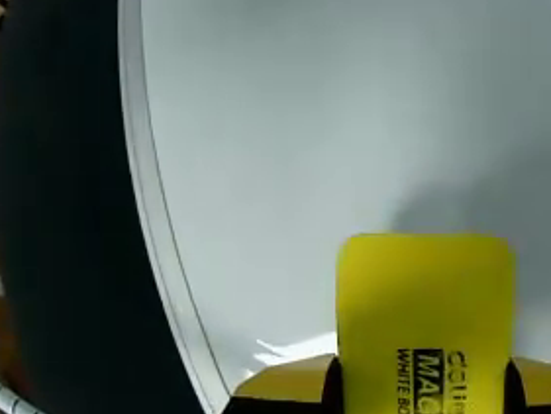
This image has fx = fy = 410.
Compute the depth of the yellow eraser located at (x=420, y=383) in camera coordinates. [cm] The camera is 9.3 centimeters from the yellow eraser located at (x=420, y=383).
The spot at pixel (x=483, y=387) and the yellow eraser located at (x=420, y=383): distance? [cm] 1.6 centimeters or so.
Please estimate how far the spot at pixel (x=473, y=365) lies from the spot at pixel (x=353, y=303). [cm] About 3.4 centimeters.
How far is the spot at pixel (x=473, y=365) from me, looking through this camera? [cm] Its depth is about 8.9 centimeters.
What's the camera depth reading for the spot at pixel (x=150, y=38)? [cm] Around 22.3 centimeters.
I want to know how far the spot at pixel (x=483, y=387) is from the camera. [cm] About 8.7 centimeters.
